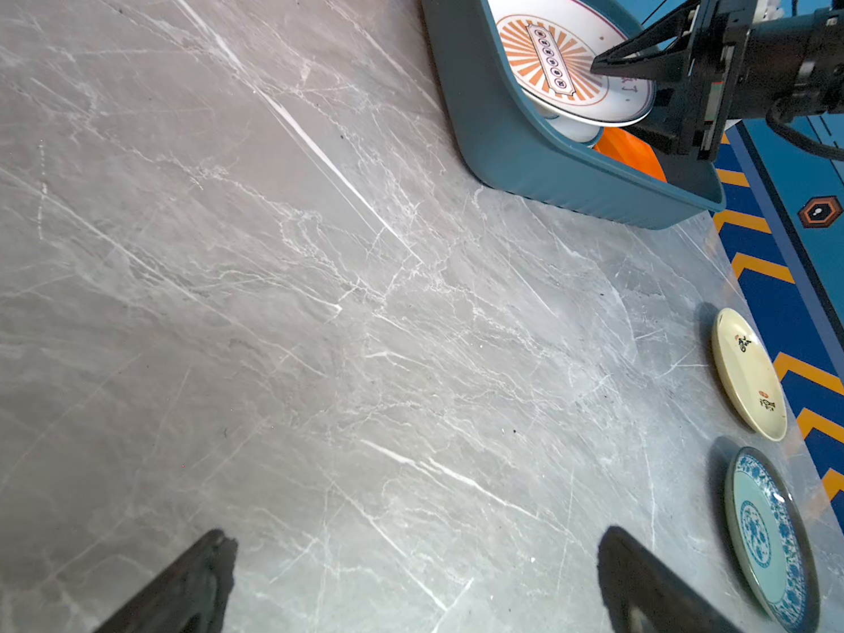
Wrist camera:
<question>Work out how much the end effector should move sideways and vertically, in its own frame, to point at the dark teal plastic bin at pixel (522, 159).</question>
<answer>right: 3.1 in / up: 2.8 in</answer>
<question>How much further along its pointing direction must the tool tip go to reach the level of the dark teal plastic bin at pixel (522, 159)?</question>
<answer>9.1 in</answer>
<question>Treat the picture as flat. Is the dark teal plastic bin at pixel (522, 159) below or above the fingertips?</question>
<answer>above</answer>
